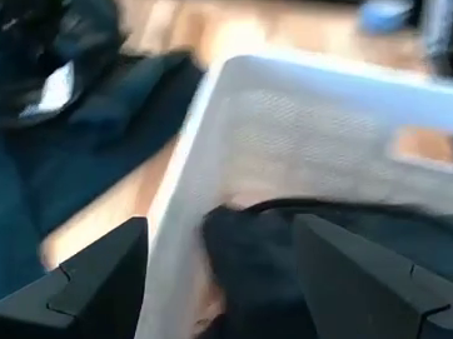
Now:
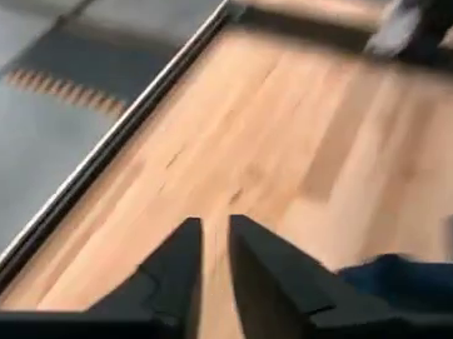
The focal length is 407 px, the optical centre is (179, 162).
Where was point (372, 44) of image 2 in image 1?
out of view
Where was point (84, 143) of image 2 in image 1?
out of view
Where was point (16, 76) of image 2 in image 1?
out of view
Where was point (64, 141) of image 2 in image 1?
out of view
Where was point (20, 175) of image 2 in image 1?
out of view
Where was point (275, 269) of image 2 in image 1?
on the gripper
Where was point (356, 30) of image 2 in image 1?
out of view
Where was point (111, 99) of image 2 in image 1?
out of view
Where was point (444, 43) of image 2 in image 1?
out of view
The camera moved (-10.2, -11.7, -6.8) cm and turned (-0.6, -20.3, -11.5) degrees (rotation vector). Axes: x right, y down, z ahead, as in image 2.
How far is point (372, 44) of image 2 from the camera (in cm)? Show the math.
Same point in image 1: out of view, so can't triangulate
Depth ≈ 75.4 cm
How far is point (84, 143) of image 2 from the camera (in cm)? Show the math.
Same point in image 1: out of view, so can't triangulate
Depth ≈ 182.8 cm
